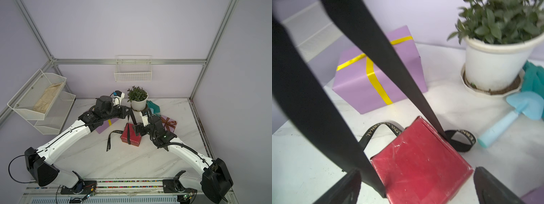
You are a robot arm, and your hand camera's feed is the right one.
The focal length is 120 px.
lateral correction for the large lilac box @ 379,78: Left by 3.7 in.
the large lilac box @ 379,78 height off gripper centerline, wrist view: Up by 0.3 in.
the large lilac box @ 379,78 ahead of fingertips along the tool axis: 9.6 in.
